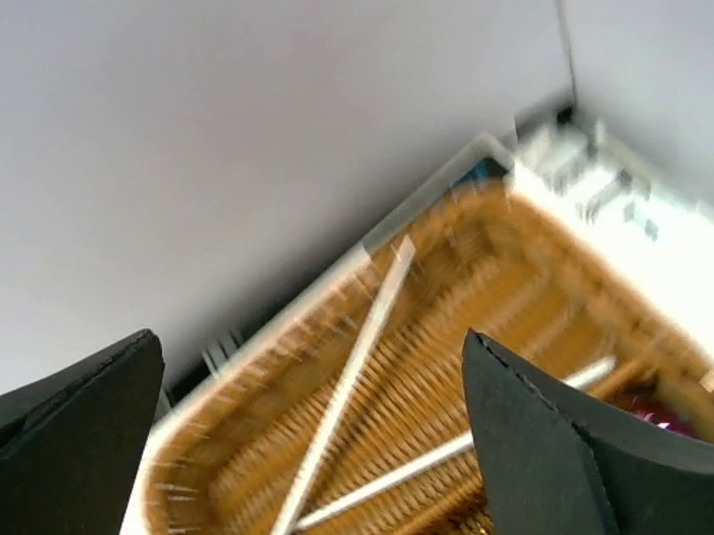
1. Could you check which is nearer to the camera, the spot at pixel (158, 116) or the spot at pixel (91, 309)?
The nearer one is the spot at pixel (158, 116).
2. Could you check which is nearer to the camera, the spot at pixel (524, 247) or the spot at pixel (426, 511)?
The nearer one is the spot at pixel (426, 511).
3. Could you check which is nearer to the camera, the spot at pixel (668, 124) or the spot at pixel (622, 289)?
The nearer one is the spot at pixel (622, 289).
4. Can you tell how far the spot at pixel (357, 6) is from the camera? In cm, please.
28.2cm from the camera.
